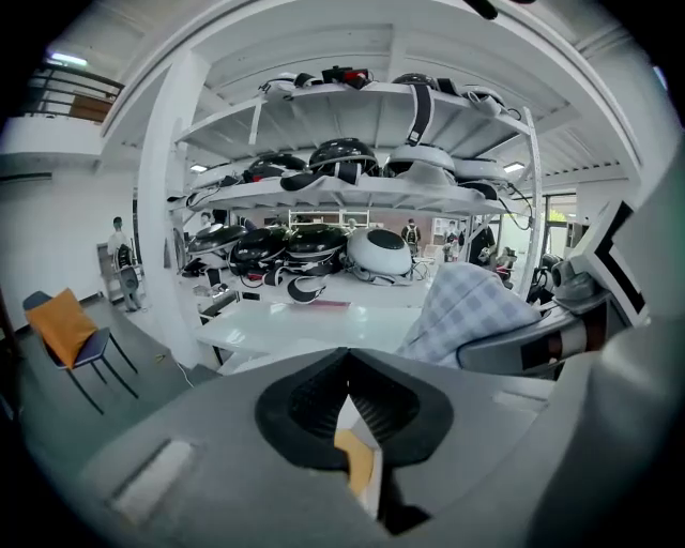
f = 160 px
(1) Which is the more distant of the cloth located at 466,304 and the point at 282,138? Tell me briefly.
Solution: Probably the point at 282,138.
(2) Please report the distance between the lens and the point at 340,305. I need it in cm. Round it. Tell me briefly.
Solution: Roughly 131 cm from the viewpoint.
(3) How much more distant than the point at 275,270 is the point at 237,310? I need it in cm. Round it. Tell me briefly.
Solution: Roughly 55 cm farther from the camera.
(4) Range to the point at 271,288? I need it in cm. Round it. Tell me briefly.
Solution: 63 cm from the camera.
(5) Please determine how far apart the point at 275,270 and the cloth located at 466,304 are. I need it in cm. Round it. Answer in a sentence.
Solution: They're about 61 cm apart.
(6) What depth does the camera see the point at 324,148 at? I need it in cm. Round it. Tell me briefly.
Solution: 53 cm or so.
(7) Estimate how far from the lens the point at 318,243 is. I need it in cm. Round it. Tell me briefly.
Solution: 74 cm.
(8) How far would I have to move to get from the point at 271,288 to the point at 340,305 in a straight line? I need it in cm. Round it. Answer in a sentence.
Solution: I'd say 75 cm.
